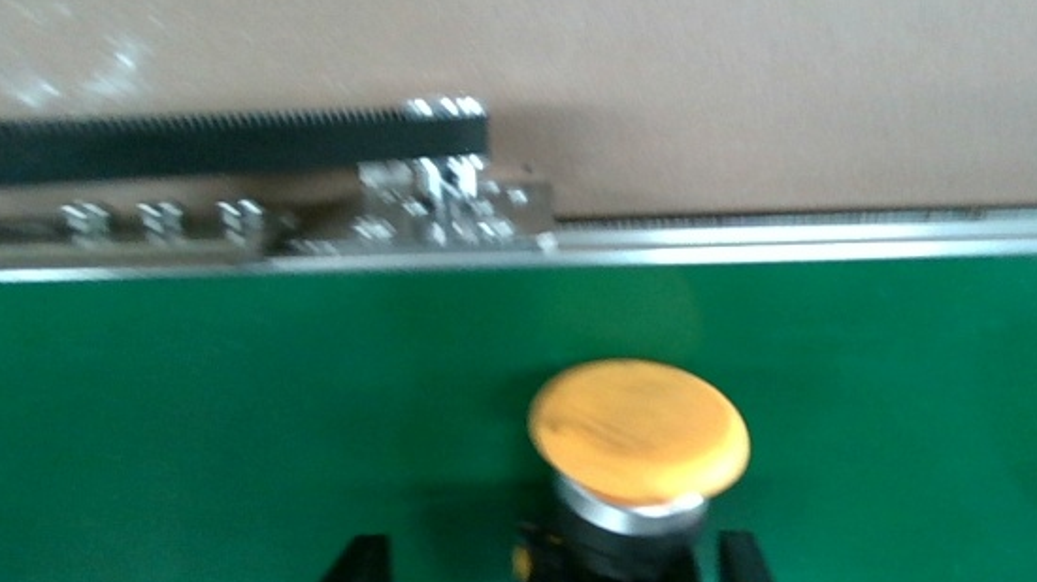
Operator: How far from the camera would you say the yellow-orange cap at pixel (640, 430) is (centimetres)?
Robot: roughly 13.8 centimetres
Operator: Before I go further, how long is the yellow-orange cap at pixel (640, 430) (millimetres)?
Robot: roughly 42 millimetres
